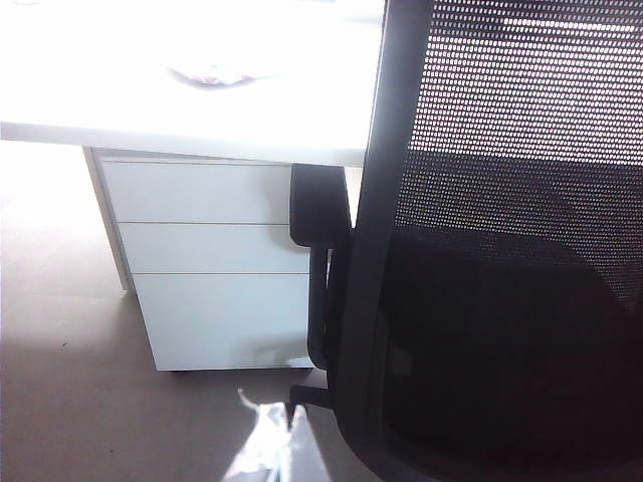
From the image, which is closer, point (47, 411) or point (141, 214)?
point (141, 214)

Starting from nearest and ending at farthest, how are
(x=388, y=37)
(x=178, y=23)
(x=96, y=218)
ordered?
(x=388, y=37)
(x=178, y=23)
(x=96, y=218)

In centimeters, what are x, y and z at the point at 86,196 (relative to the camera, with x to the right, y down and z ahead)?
(-94.7, -17.9, 178.7)

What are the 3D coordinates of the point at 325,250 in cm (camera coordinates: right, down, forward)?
(-0.7, 1.2, 62.9)

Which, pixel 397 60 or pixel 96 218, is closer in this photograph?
pixel 397 60

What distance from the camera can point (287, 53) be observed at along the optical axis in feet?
2.481

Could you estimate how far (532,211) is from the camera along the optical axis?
436 mm

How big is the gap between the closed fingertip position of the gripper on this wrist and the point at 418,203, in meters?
0.360

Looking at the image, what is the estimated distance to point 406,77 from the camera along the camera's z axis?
1.119ft

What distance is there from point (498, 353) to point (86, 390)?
1.003 meters

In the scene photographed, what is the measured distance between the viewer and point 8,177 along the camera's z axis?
1888mm

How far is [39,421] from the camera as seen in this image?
104.6 centimetres

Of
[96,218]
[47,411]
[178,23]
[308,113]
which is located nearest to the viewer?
[308,113]

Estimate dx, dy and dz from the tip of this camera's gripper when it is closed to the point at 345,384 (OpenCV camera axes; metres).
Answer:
(0.028, 0.136, 0.465)

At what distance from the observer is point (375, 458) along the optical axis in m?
0.570

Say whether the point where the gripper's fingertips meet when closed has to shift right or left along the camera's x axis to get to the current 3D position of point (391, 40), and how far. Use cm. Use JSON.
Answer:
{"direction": "right", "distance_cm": 5.3}

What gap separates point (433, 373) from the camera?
57.1 centimetres

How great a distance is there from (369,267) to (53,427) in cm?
95.8

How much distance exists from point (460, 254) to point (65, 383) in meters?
1.080

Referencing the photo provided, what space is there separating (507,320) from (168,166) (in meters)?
0.611

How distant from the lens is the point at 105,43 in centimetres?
78.5

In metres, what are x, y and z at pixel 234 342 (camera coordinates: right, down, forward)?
(-0.233, 0.247, 1.116)

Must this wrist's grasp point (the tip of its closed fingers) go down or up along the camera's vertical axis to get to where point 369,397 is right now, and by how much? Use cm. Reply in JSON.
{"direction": "down", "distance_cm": 15.3}

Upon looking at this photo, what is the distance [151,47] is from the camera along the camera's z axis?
69.2 cm

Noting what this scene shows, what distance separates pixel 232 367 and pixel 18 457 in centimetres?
48.5

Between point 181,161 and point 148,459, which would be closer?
point 181,161

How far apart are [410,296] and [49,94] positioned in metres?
0.525
